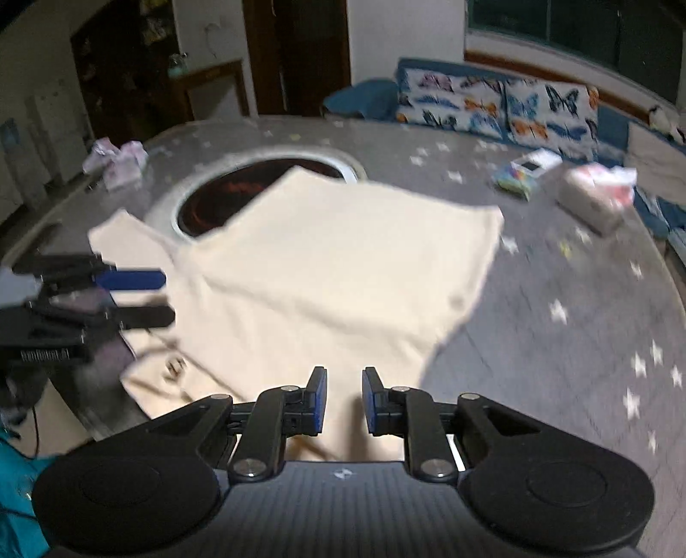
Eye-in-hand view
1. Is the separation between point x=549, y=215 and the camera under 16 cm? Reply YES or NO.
NO
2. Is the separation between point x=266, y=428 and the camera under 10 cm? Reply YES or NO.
YES
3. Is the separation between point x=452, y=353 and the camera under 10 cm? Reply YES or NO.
NO
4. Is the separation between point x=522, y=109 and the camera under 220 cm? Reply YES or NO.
YES
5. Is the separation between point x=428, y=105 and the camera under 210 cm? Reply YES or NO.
YES
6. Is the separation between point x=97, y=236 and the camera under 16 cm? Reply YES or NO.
NO
